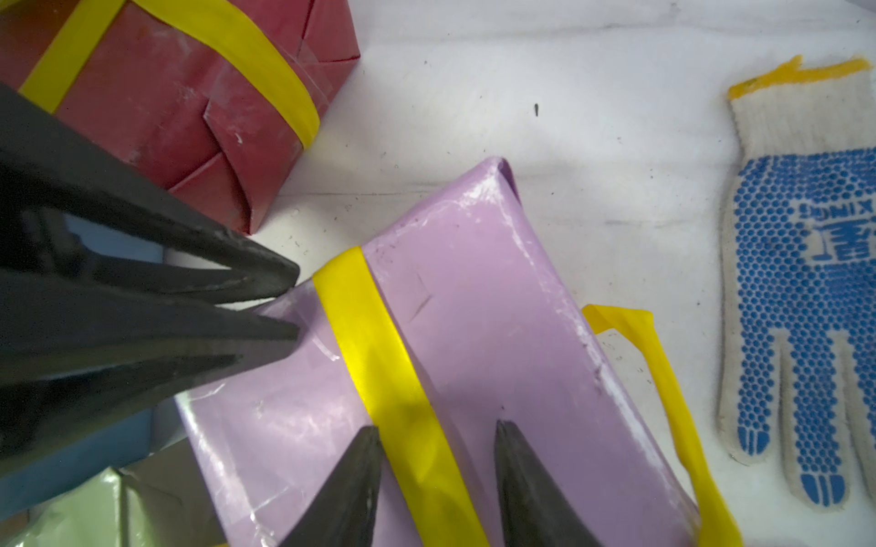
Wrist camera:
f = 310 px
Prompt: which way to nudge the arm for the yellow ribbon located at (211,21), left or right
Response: Left, that's it.

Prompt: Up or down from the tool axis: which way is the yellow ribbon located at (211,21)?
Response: You'd move up.

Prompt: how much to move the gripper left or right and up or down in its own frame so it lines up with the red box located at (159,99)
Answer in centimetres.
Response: Move the gripper 10.7 centimetres left and 8.9 centimetres up.

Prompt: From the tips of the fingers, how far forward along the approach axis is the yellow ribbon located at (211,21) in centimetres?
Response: It's 8.4 centimetres.

